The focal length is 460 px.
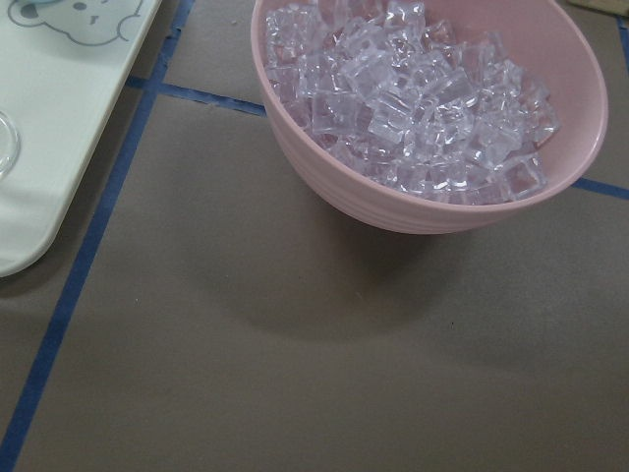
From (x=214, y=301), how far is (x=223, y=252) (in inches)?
1.26

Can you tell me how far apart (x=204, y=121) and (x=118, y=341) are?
159 millimetres

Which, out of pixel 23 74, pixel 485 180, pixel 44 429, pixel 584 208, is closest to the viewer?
pixel 44 429

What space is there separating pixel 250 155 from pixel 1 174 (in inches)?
6.07

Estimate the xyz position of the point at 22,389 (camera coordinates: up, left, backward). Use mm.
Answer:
(-79, 153, -237)

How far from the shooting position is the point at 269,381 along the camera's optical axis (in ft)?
0.849

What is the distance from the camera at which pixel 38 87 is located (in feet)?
1.022

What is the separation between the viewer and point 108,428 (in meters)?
0.236

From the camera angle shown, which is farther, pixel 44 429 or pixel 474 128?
pixel 474 128

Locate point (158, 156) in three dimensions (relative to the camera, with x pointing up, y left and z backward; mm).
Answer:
(55, 104, -306)

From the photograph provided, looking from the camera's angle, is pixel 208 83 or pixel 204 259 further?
pixel 208 83

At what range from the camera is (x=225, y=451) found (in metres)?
0.241

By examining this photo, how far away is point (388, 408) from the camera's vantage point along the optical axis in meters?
0.263

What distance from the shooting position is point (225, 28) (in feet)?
1.187

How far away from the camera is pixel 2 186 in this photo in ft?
0.913

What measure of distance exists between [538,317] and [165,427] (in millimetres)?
239

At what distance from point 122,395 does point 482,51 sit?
12.00 inches

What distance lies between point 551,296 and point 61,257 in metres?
0.314

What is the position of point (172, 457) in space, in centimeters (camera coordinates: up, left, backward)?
(-11.3, 7.4, -23.6)

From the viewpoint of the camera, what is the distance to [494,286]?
0.307 m

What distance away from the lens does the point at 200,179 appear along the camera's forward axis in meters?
0.304

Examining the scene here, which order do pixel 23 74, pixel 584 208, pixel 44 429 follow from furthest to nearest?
1. pixel 584 208
2. pixel 23 74
3. pixel 44 429
